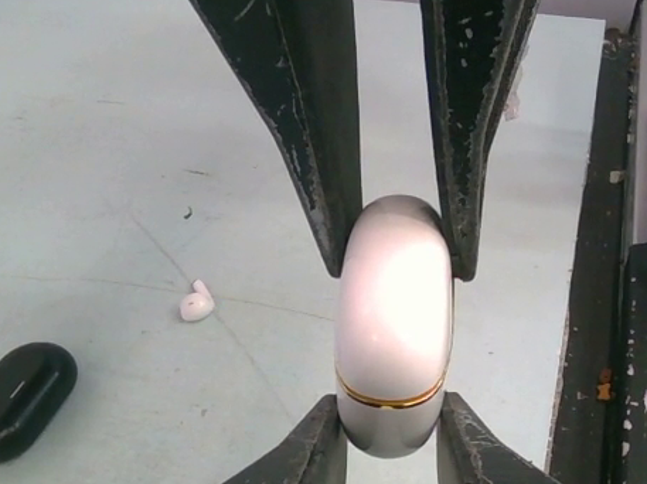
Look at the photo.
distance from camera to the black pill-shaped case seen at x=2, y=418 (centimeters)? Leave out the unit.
27.9
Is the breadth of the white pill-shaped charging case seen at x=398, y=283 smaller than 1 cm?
No
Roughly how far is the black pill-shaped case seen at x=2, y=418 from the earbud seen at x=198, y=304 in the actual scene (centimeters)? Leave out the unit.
10.9
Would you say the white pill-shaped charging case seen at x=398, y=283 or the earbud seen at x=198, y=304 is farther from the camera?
earbud
